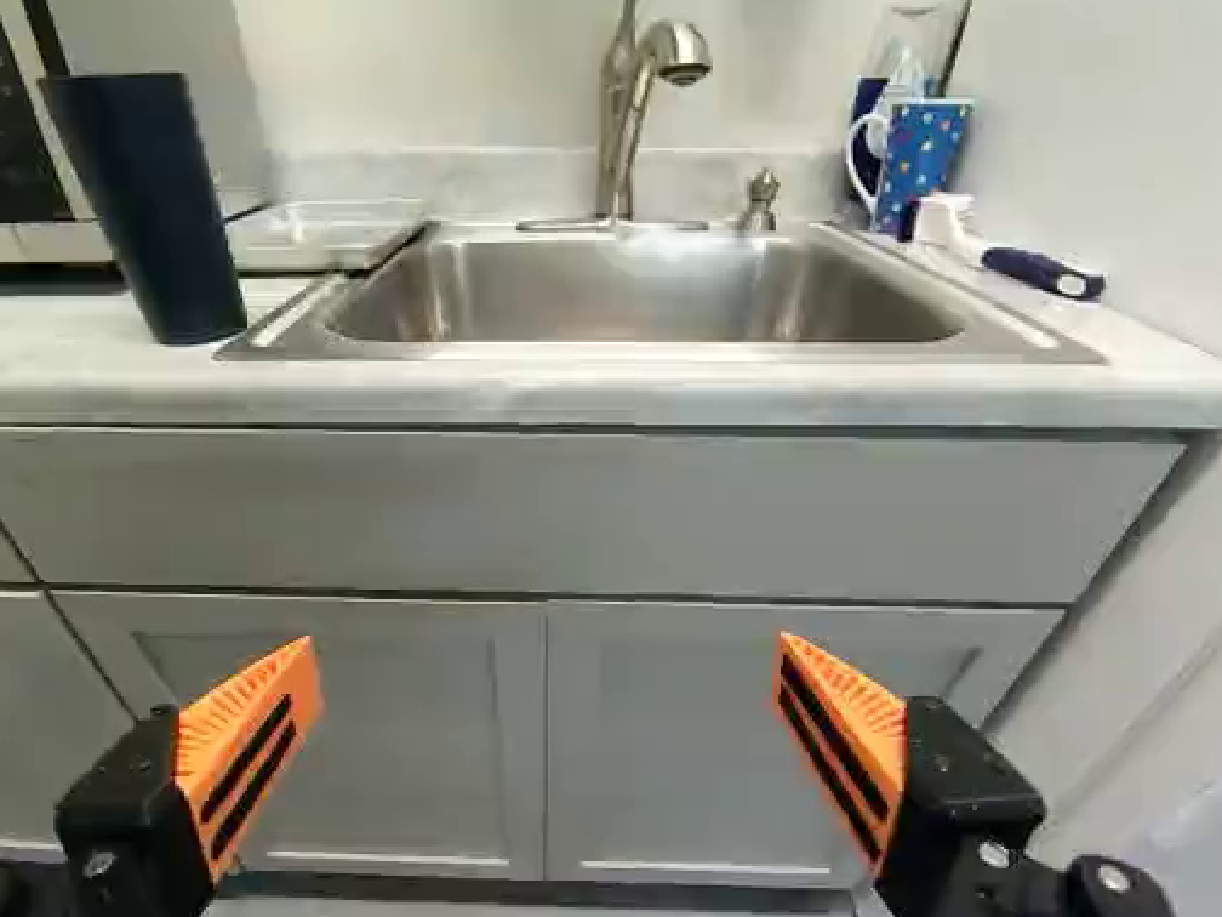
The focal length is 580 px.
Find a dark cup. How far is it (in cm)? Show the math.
Location: (127, 124)
Opposite edges: (97, 218), (212, 187)
Size in the image = √((212 − 97)² + (218 − 187)²) = 119 px
Physical size ≈ 7.9 cm
Depth = focal length × physical size / size in the image = 580 × 7.9 / 119 = 38.5 cm
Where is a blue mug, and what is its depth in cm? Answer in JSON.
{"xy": [924, 137], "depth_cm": 68.2}
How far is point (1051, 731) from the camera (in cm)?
56.1
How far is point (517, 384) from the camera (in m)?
0.399
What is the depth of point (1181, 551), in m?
0.437
